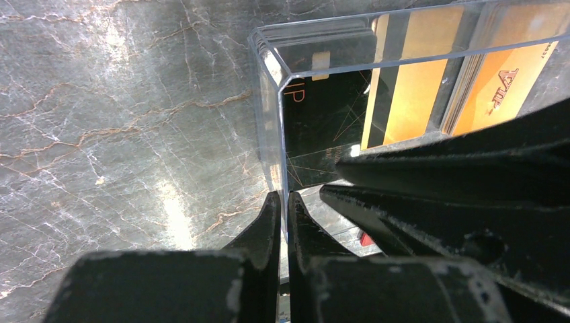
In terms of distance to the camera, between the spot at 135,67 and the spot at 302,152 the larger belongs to the spot at 302,152.
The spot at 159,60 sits 5.4 inches from the camera.
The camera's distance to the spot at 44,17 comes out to 4.5 inches.
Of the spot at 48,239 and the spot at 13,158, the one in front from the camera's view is the spot at 13,158.
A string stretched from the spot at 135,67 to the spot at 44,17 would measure 1.4 inches.
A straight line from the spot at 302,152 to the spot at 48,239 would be 6.6 inches long.
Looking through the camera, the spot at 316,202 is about 9.3 inches away.
